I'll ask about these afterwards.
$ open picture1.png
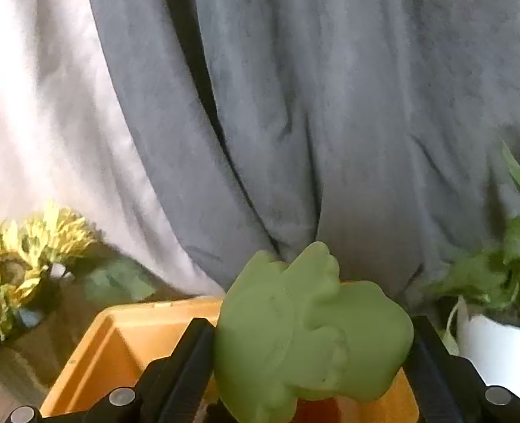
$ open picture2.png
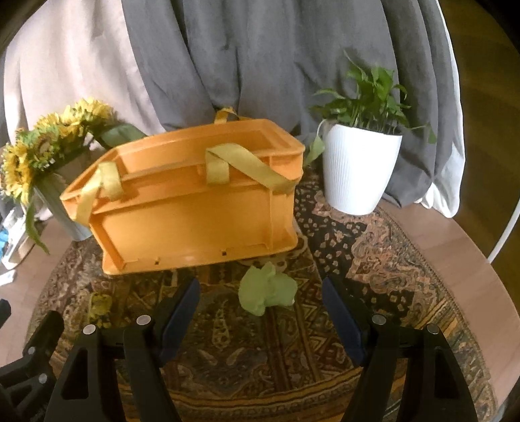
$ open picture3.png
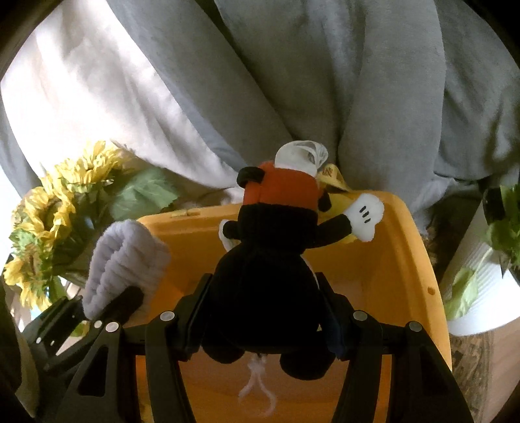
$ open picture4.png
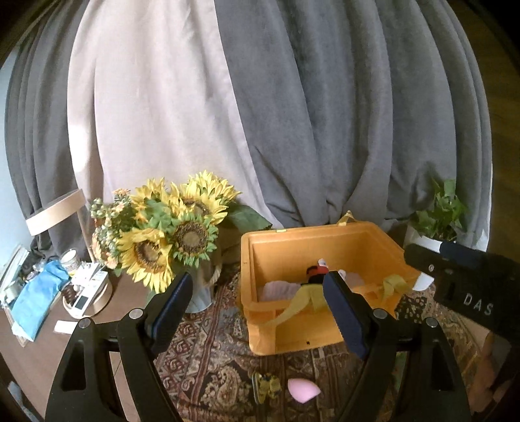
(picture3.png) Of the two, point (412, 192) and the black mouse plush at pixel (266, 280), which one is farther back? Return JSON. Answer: {"answer": "point (412, 192)"}
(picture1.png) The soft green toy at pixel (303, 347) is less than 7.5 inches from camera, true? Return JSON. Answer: {"answer": true}
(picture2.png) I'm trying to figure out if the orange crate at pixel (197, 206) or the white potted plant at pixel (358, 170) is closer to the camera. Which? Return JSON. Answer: {"answer": "orange crate"}
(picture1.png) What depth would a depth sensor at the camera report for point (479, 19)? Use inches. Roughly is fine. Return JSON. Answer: {"answer_in": 11}
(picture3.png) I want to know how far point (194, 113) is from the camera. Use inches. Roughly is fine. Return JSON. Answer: {"answer_in": 10}
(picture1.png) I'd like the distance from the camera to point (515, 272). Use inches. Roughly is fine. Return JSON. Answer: {"answer_in": 10}
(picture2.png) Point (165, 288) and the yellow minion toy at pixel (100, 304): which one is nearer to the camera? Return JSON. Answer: {"answer": "yellow minion toy at pixel (100, 304)"}
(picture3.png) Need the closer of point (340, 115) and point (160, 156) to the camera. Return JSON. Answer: {"answer": "point (340, 115)"}
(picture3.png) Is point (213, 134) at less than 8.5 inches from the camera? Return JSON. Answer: {"answer": false}
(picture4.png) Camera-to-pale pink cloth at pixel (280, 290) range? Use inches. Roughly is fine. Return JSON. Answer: {"answer_in": 14}
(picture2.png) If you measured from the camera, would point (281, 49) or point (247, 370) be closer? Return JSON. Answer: {"answer": "point (247, 370)"}
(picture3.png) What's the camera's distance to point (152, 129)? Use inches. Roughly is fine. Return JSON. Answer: {"answer_in": 9}
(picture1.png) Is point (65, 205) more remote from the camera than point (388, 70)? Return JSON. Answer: {"answer": true}
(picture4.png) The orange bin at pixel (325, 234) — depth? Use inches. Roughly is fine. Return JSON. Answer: {"answer_in": 16}
